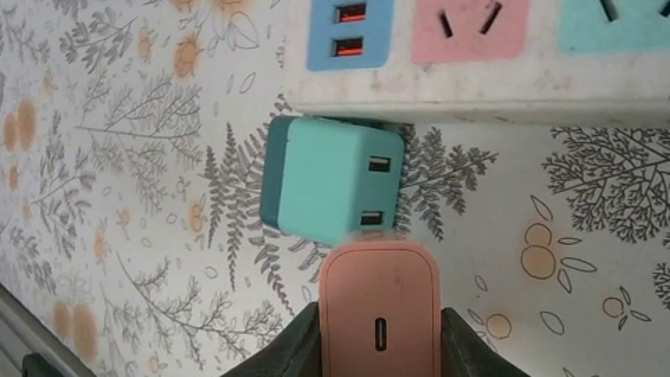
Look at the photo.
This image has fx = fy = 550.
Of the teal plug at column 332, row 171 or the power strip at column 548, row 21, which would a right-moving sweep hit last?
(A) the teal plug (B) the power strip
(B) the power strip

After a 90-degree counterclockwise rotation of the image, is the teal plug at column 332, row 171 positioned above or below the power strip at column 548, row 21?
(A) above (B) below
(B) below

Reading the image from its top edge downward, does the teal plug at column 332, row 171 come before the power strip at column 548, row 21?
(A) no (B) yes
(A) no

